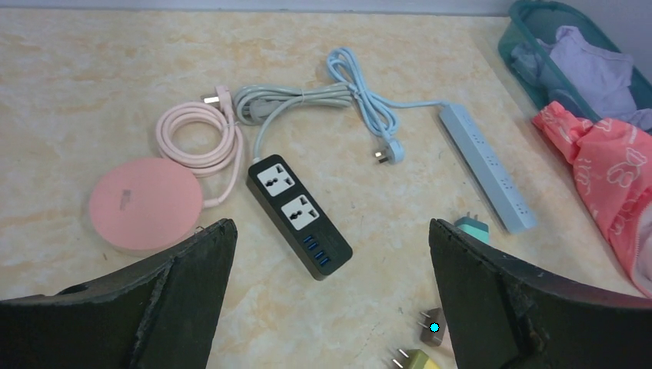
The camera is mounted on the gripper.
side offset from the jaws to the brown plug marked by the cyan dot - Right by 11.8 centimeters
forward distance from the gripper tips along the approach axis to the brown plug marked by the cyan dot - 3.8 centimeters
